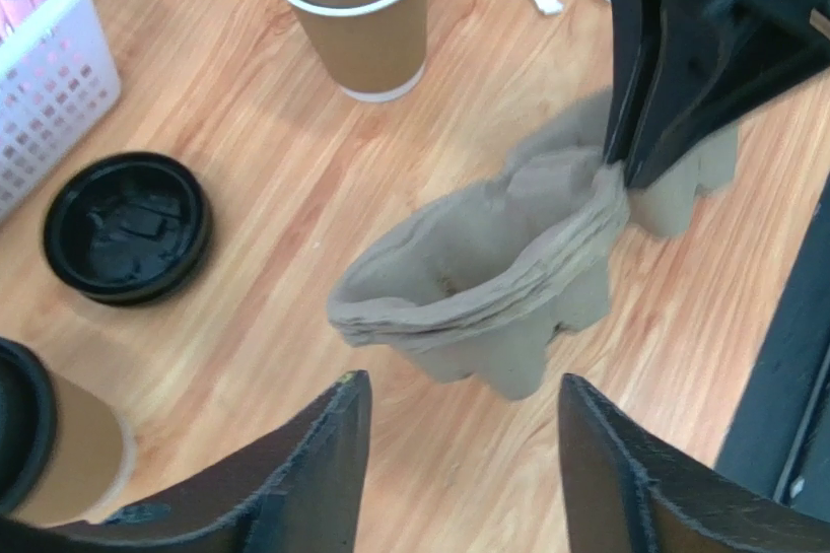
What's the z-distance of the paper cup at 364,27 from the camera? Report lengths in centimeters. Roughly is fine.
Around 34 centimeters.
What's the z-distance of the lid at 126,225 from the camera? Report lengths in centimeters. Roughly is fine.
Around 38 centimeters.
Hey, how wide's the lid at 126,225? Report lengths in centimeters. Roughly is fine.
About 9 centimeters across.
